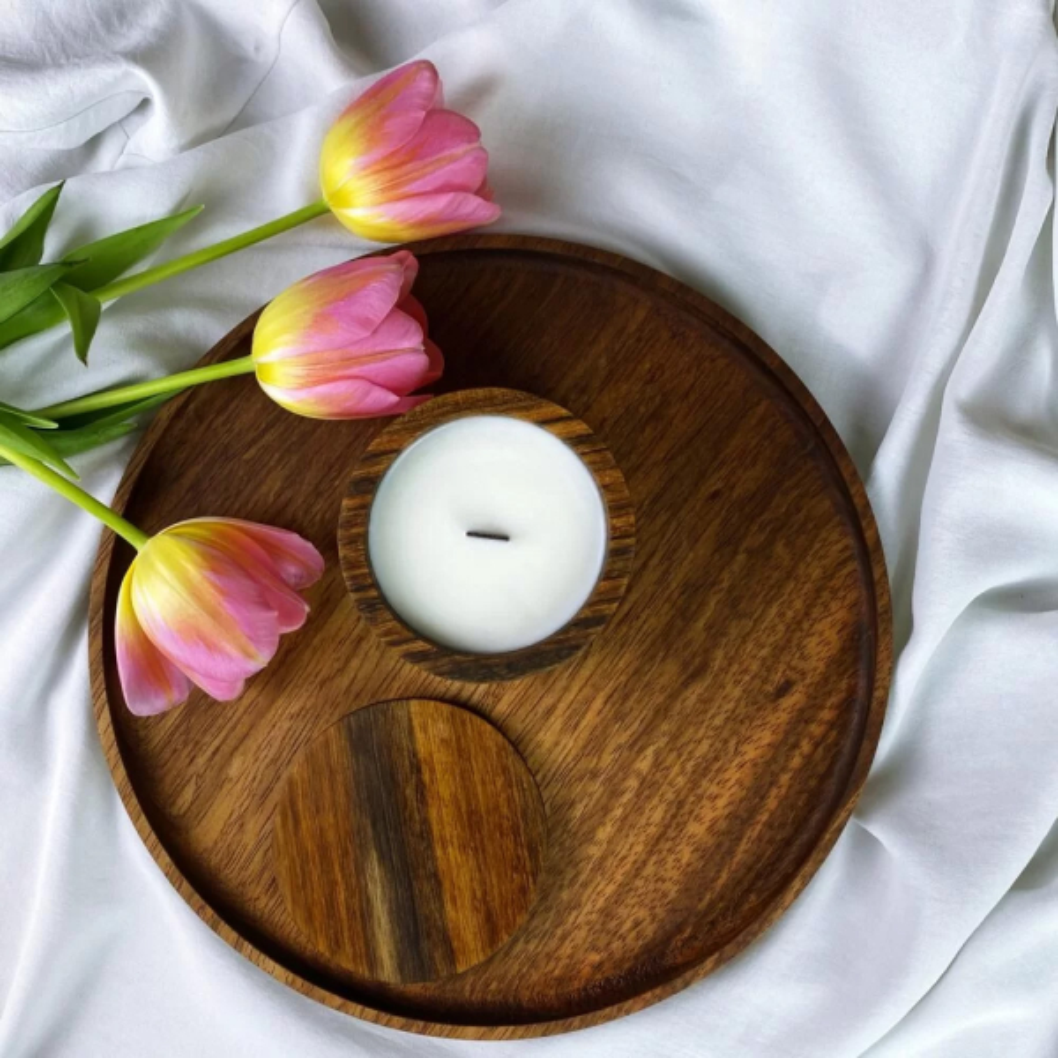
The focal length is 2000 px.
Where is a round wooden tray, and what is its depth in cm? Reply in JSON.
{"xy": [605, 729], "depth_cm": 72.5}
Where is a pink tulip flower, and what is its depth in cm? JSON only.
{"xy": [208, 609], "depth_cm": 67.1}
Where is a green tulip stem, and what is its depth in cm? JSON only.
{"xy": [208, 253], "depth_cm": 73.0}
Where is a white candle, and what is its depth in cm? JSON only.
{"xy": [487, 535], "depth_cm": 68.6}
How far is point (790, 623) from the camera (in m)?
0.73
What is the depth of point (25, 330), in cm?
74.4
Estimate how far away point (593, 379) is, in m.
0.74
